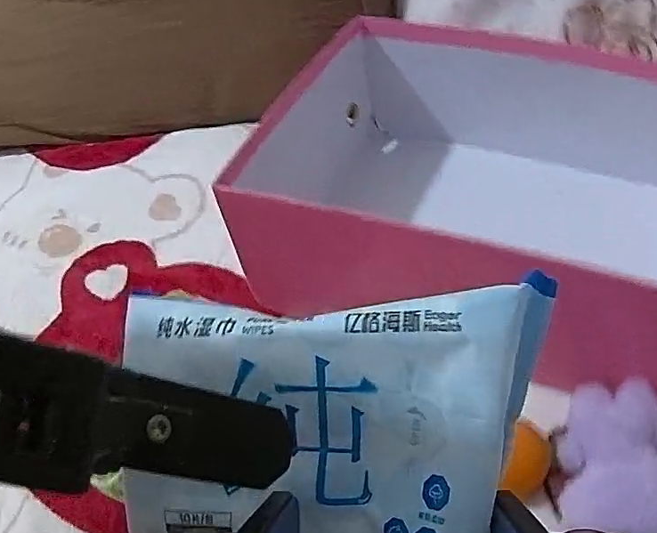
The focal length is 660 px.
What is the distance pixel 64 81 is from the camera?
58.7 centimetres

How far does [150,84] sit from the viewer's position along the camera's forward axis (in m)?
0.572

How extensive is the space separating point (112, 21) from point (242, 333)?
20.14 inches

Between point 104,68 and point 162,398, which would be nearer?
point 162,398

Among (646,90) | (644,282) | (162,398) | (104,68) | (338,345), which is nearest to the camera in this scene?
(162,398)

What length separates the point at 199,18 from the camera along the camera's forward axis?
535 mm

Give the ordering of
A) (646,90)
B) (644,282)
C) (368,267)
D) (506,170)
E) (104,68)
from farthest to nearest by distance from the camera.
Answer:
1. (104,68)
2. (506,170)
3. (646,90)
4. (368,267)
5. (644,282)

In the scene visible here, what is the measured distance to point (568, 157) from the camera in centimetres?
47.8

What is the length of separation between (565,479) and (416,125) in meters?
0.305

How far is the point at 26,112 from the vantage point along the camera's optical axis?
1.988 feet

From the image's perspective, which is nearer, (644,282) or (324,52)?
(644,282)

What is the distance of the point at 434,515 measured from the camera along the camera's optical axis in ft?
0.411

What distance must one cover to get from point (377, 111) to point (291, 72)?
8.2 centimetres

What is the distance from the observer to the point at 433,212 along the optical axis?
1.555 feet

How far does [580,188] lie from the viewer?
468 millimetres

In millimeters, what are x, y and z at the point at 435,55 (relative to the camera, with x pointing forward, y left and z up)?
(463, -75, 156)

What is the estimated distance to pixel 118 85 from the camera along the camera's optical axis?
578mm

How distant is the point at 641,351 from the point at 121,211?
1.360 ft

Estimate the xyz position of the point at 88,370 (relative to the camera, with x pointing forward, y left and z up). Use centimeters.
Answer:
(9.3, 3.6, -1.4)

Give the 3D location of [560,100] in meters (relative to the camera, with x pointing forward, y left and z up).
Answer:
(0.444, -0.162, 0.123)

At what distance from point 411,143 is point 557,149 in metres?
0.118

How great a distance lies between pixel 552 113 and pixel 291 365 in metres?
0.382
